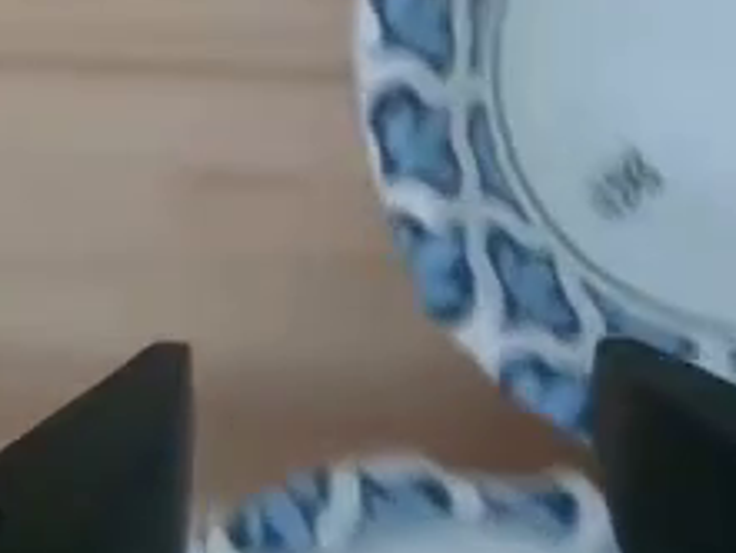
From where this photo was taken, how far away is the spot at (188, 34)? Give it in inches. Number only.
10.6
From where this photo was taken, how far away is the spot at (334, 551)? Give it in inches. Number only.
10.7
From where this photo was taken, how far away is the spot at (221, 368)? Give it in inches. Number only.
11.1
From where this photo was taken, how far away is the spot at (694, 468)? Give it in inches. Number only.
3.5
